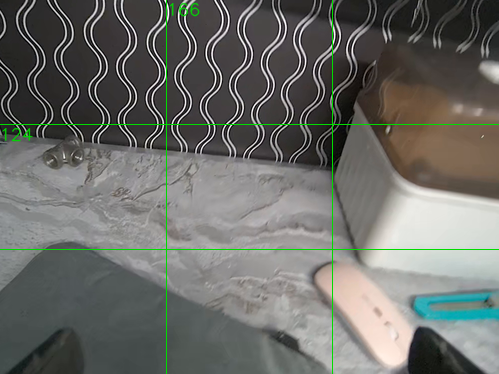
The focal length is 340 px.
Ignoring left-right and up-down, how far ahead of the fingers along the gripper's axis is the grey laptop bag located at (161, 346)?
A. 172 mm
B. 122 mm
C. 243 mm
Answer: B
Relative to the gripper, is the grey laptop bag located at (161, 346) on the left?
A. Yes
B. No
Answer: A
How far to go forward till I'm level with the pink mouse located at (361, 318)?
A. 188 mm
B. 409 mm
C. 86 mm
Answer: A
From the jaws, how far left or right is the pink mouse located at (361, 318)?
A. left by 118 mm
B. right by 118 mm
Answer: B
